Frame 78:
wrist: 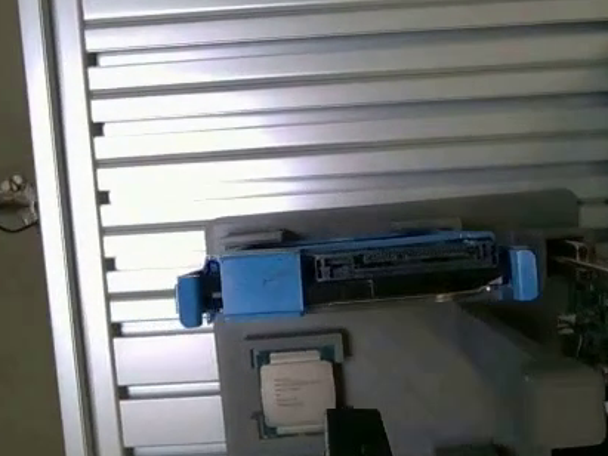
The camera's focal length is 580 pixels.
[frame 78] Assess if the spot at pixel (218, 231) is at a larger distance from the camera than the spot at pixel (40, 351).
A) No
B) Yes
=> A) No
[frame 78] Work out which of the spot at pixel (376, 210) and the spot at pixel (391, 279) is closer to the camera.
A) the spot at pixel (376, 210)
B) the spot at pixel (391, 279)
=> B) the spot at pixel (391, 279)
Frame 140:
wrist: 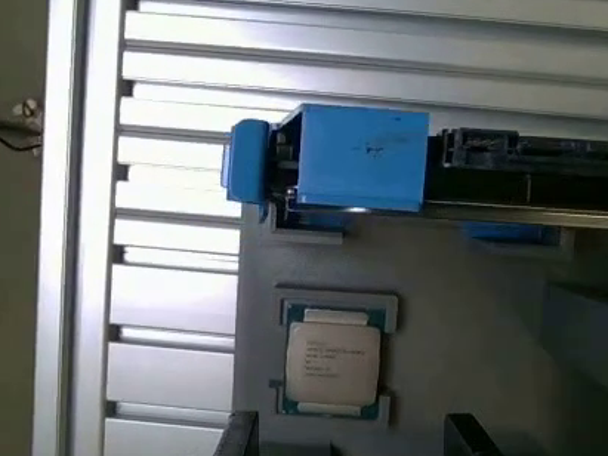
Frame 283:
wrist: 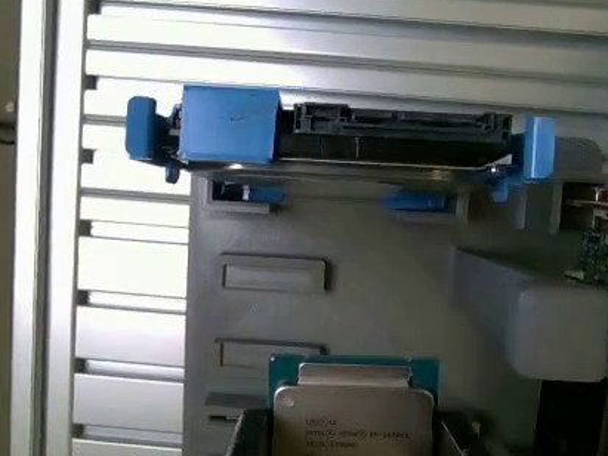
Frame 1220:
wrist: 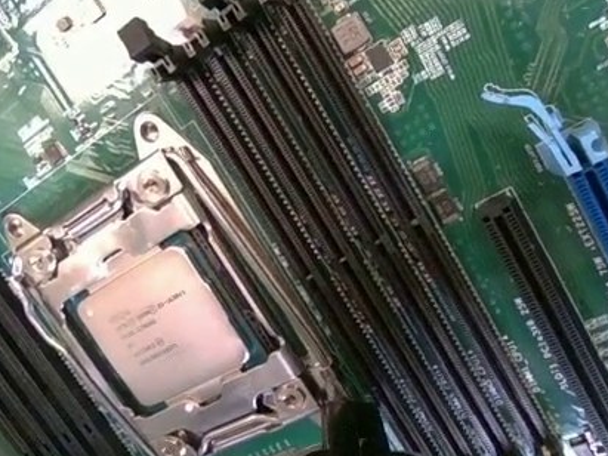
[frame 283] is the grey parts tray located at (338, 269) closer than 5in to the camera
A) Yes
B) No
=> B) No
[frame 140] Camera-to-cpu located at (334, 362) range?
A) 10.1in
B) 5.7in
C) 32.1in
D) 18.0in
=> A) 10.1in
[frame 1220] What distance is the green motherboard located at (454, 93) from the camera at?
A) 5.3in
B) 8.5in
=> A) 5.3in
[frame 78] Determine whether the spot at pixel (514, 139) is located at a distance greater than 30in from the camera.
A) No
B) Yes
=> A) No
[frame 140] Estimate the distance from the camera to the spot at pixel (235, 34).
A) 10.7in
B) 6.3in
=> A) 10.7in
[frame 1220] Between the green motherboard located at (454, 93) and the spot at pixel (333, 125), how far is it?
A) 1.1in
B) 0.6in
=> A) 1.1in
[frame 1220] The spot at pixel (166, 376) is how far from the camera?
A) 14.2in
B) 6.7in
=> B) 6.7in
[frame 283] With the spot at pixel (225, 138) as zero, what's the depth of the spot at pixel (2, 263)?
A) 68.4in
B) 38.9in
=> B) 38.9in
